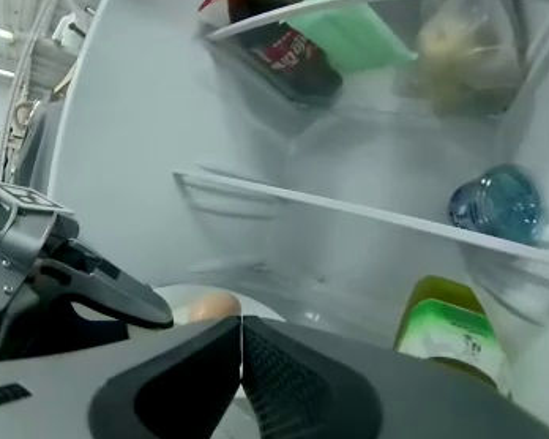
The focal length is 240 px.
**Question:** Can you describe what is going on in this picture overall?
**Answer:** A close view shows the white interior of what looks like a refrigerator, with a few items spread over its shelves. Dark gripper fingers fill the bottom of the view, and another mechanical gripper reaches in from the left. A brownish egg-like object rests on a white dish near them.

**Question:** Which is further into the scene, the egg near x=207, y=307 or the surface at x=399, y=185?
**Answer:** The surface at x=399, y=185

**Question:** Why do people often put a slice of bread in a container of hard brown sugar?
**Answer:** The sugar absorbs moisture from the bread and becomes soft again.

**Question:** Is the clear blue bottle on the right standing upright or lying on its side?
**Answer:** Lying on its side

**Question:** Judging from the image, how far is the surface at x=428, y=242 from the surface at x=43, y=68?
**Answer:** 1.594 m

